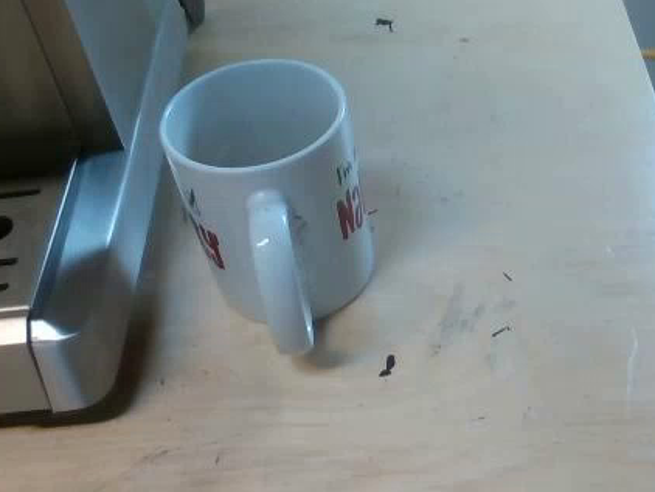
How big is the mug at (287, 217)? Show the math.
Actual size ≈ 12.1 cm
Edges: (234, 64), (322, 315)
Size in pixels = √((322 - 234)² + (315 - 64)²) = 266 px
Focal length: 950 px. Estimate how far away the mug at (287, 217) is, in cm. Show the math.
Distance = focal length · actual size / size in pixels = 950 · 12.1 / 266 = 43.2 cm
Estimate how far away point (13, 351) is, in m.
0.393
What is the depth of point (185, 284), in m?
0.484
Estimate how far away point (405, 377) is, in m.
0.433
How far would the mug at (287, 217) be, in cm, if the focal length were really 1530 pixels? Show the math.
Distance = focal length · actual size / size in pixels = 1530 · 12.1 / 266 = 69.6 cm
